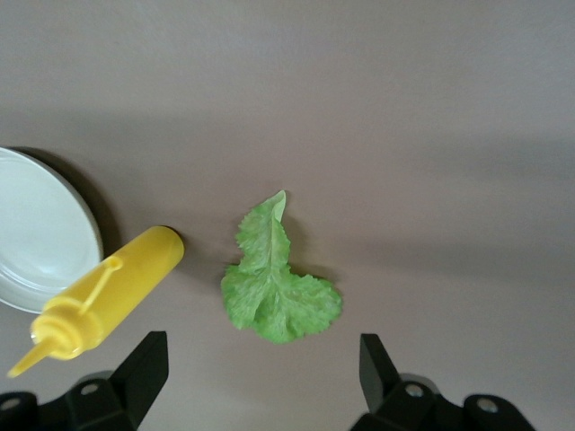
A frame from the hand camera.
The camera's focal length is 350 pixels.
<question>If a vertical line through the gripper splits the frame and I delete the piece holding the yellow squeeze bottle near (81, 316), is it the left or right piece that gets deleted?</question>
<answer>Left</answer>
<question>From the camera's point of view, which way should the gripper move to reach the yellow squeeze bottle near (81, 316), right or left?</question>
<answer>Left</answer>
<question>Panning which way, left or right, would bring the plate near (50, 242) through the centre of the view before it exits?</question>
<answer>Left</answer>
